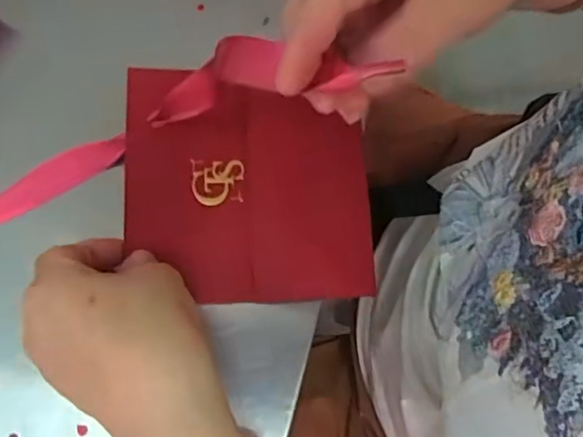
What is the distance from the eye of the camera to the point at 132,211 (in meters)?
0.33

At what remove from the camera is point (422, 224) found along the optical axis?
0.40m

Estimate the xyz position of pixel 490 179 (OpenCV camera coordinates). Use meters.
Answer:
(0.113, -0.023, 0.331)

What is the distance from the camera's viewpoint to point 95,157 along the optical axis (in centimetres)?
33.5

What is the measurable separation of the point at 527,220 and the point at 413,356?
4.94 inches

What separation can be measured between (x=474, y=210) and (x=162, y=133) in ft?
0.61

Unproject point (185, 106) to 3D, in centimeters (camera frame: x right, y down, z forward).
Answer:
(-5.9, -6.3, 32.5)

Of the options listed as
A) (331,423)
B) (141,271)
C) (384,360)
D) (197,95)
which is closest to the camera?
(141,271)

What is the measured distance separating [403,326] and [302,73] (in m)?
0.21

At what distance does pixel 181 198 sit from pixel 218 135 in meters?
0.04

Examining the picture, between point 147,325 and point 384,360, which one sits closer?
point 147,325

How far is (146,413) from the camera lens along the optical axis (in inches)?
8.76

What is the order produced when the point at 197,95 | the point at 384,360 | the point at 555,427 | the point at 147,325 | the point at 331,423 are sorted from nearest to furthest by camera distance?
1. the point at 555,427
2. the point at 147,325
3. the point at 197,95
4. the point at 384,360
5. the point at 331,423

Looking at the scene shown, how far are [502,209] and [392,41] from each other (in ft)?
0.42

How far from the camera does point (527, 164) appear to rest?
30.4cm

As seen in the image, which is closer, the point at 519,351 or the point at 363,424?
the point at 519,351

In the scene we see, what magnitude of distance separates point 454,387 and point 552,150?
0.404ft

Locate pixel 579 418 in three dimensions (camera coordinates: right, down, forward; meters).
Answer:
(0.098, 0.068, 0.197)

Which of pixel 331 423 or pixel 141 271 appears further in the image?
pixel 331 423

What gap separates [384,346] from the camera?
1.295 feet

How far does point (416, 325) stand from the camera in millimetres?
368

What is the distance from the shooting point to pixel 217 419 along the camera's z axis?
0.22 meters

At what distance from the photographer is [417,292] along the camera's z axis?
1.233 feet
